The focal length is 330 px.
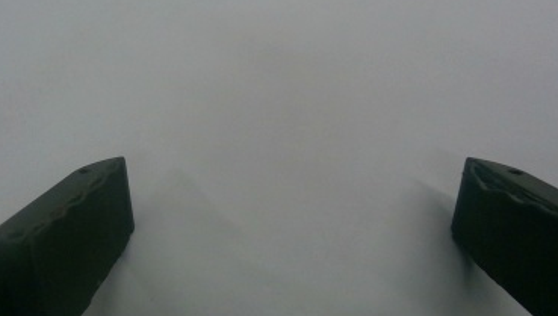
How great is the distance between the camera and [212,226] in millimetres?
98

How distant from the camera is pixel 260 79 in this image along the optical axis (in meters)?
0.12

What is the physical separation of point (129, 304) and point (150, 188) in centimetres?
3.3

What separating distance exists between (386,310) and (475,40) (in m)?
0.11

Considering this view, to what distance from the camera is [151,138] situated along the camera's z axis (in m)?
0.11

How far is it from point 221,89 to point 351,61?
0.169ft

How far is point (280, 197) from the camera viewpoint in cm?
10.3

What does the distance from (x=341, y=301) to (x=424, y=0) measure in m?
0.13

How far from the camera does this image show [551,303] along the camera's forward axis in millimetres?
67

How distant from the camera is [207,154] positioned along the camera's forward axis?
0.353 ft

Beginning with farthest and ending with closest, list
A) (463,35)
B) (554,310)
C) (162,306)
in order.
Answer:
(463,35) → (162,306) → (554,310)

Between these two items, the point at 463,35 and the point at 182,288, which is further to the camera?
the point at 463,35

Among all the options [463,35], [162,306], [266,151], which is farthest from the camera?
[463,35]

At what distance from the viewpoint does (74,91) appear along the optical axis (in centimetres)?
11.5

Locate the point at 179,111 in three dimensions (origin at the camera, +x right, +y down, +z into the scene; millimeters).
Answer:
(-35, -17, 114)

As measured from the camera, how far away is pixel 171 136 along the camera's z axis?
0.11 meters

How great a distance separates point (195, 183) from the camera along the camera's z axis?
10.3 centimetres

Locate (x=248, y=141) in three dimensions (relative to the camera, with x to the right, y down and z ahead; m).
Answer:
(-0.010, -0.006, 0.110)

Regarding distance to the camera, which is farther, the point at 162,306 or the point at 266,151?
the point at 266,151

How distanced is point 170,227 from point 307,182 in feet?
0.15

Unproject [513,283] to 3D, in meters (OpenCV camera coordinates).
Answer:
(0.050, 0.027, 0.074)

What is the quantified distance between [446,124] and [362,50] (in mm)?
42

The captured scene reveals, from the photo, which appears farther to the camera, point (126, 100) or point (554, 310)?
point (126, 100)
